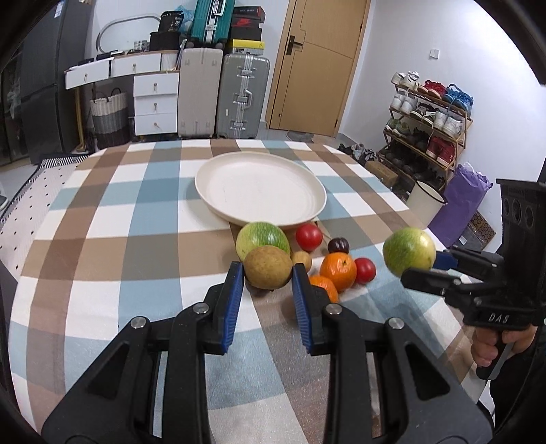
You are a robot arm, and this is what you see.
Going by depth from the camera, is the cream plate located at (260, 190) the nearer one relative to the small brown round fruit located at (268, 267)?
nope

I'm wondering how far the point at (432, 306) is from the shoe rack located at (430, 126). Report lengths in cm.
140.5 cm

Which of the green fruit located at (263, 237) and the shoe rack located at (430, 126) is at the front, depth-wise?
the green fruit

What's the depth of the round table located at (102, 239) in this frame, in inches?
7.8 in

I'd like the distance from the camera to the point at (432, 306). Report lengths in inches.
7.8 in

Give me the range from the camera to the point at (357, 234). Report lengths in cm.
29.2 cm

